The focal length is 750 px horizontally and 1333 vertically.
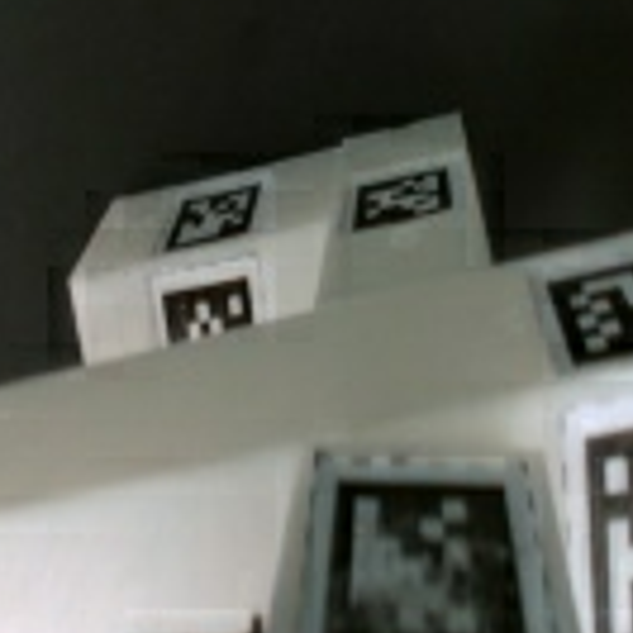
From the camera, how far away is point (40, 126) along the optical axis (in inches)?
7.86

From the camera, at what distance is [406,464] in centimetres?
8.3

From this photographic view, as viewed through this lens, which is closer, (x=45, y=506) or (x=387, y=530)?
(x=387, y=530)

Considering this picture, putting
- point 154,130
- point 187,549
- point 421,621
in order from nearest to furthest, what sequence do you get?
point 421,621
point 187,549
point 154,130

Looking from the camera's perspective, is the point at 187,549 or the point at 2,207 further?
the point at 2,207

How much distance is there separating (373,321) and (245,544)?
1.17 inches

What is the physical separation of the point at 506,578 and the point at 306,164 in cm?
12.4

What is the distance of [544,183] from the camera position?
18.9cm

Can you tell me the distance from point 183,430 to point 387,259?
4.5 centimetres

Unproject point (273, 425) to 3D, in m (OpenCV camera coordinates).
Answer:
(-0.006, 0.008, 0.103)

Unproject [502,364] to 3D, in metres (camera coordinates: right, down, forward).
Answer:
(0.025, 0.004, 0.101)

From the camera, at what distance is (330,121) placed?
0.191 m

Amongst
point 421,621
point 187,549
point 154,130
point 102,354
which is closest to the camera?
point 421,621

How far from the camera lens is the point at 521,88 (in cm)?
18.5

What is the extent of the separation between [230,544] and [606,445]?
50mm

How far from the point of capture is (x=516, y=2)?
7.12 inches

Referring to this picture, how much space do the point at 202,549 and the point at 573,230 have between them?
0.123m

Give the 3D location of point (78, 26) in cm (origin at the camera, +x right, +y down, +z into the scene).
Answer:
(-6.0, -4.1, 19.3)

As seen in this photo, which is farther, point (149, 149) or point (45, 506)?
point (149, 149)

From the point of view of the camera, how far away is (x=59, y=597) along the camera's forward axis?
0.107 metres

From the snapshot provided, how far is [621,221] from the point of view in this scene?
189 millimetres

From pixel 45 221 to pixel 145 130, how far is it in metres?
0.031

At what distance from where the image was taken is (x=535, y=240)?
19.2 centimetres
